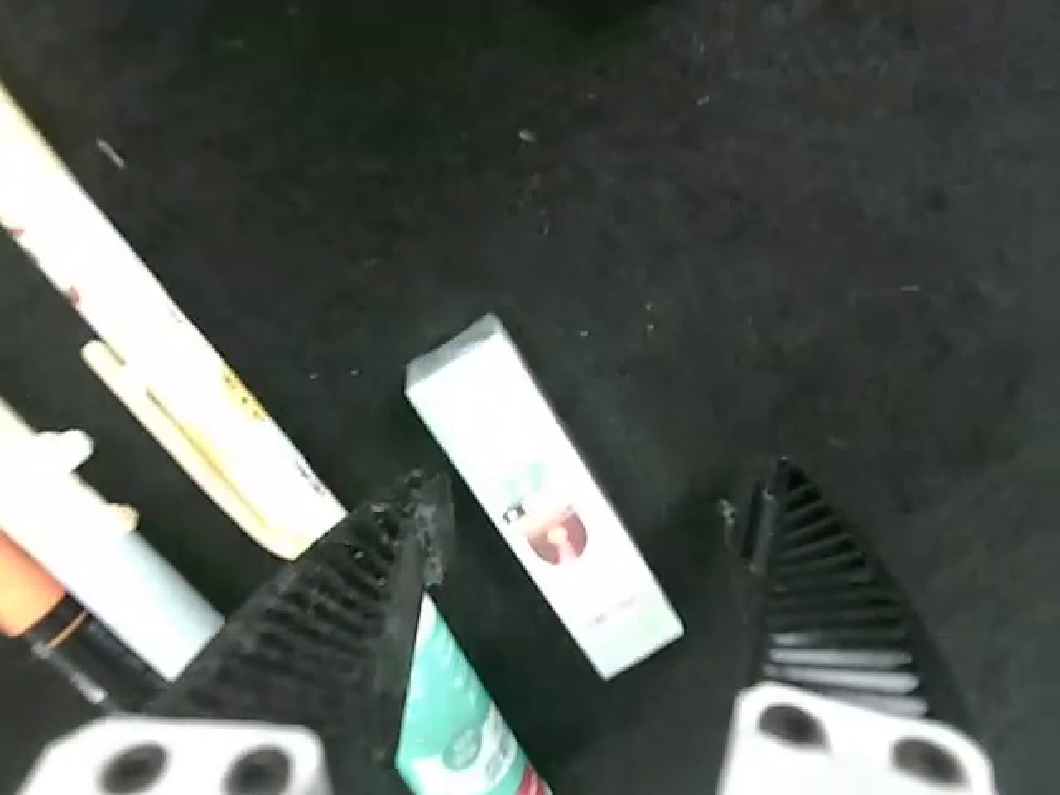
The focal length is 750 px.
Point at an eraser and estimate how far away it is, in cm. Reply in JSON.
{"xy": [539, 499], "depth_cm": 11.9}
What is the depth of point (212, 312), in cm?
11.9
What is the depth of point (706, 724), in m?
0.15
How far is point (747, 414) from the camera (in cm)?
13.4
